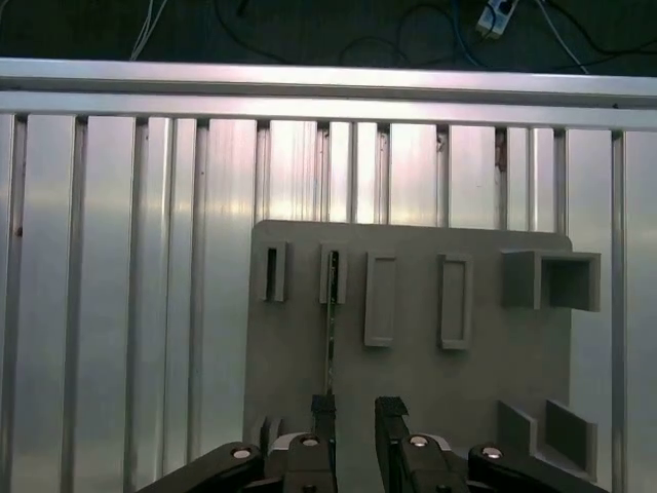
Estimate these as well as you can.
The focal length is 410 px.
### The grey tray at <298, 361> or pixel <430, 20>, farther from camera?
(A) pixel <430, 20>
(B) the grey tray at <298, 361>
A

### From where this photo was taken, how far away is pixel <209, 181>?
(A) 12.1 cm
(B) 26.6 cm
B

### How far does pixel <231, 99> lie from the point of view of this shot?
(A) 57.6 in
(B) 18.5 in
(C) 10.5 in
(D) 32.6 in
C

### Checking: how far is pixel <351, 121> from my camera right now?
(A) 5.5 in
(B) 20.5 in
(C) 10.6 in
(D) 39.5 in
C

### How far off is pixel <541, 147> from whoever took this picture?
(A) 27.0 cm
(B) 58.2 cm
A

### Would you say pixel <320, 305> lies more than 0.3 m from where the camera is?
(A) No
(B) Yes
A

